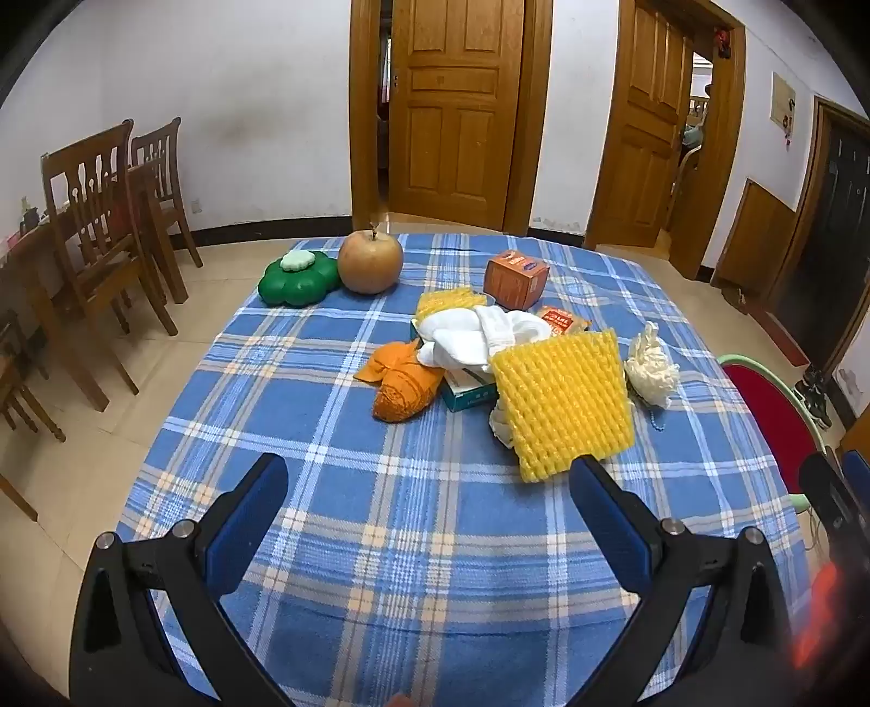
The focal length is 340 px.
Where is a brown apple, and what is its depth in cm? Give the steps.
Pixel: (371, 260)
Endpoints: (337, 262), (403, 262)
Span in the image = 403 − 337 = 66 px
Real span ≈ 6.5 cm
Depth = focal length × real span ÷ span in the image = 340 × 6.5 ÷ 66 = 33.5 cm
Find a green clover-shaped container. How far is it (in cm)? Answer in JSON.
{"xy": [296, 278], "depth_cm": 31.7}
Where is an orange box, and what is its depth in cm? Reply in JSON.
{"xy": [517, 278], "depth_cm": 30.5}
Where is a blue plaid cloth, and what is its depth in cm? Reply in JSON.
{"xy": [381, 544], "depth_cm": 16.0}
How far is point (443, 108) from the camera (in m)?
1.564
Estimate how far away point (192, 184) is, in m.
1.513
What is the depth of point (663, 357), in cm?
22.6
